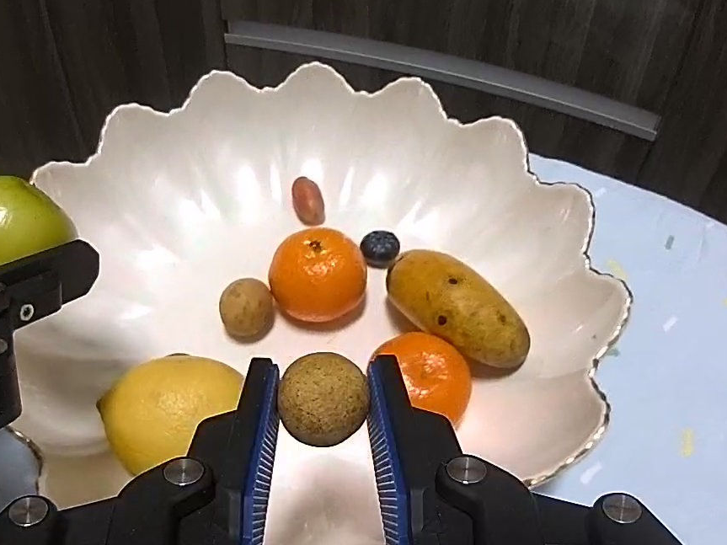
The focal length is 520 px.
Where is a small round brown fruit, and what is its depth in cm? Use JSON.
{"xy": [245, 303], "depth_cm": 23.5}
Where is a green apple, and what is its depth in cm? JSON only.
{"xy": [7, 220], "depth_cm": 14.1}
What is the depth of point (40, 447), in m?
0.155
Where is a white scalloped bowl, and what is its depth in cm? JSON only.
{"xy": [179, 200], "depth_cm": 29.7}
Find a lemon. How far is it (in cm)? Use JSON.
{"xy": [152, 414], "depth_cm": 16.7}
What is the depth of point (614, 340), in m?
0.180
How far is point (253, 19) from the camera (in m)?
0.652
